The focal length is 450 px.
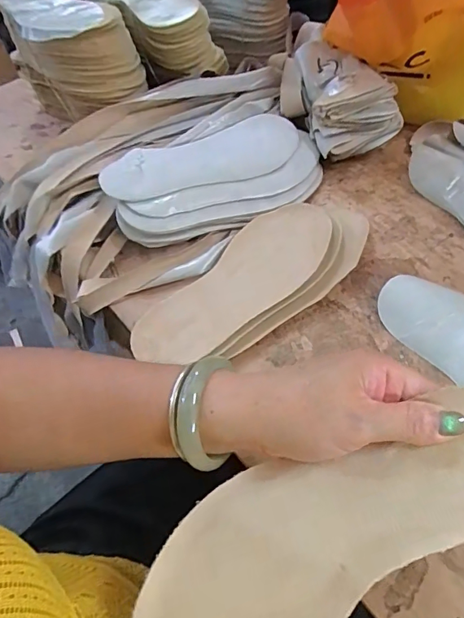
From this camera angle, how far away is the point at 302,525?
254 mm

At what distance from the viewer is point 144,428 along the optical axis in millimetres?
294

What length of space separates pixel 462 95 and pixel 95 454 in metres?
0.547

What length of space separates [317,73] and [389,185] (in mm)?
164

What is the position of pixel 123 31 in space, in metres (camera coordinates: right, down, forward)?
(-0.128, -0.337, 0.563)

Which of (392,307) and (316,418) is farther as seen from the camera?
(392,307)

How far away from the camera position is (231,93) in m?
0.585

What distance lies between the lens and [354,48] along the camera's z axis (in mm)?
516

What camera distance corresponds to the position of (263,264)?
0.450 metres

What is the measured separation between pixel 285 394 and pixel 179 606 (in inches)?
5.18

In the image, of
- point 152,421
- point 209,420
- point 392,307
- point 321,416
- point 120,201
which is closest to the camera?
point 321,416

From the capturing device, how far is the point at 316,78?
0.537m

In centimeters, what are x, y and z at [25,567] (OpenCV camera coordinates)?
(-9.7, 12.4, 23.1)

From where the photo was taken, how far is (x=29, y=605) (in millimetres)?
220

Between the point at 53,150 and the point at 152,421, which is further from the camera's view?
the point at 53,150

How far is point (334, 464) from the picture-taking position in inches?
10.23

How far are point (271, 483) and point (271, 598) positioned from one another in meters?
0.058

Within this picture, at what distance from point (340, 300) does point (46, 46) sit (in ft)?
1.499

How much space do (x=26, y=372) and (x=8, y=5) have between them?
545 millimetres

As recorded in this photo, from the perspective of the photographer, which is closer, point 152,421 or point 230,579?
point 230,579

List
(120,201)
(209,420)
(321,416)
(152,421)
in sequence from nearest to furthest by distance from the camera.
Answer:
(321,416) → (209,420) → (152,421) → (120,201)

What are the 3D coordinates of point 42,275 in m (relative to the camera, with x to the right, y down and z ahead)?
(-0.210, -0.038, 0.536)

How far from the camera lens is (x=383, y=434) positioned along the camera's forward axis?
237 millimetres
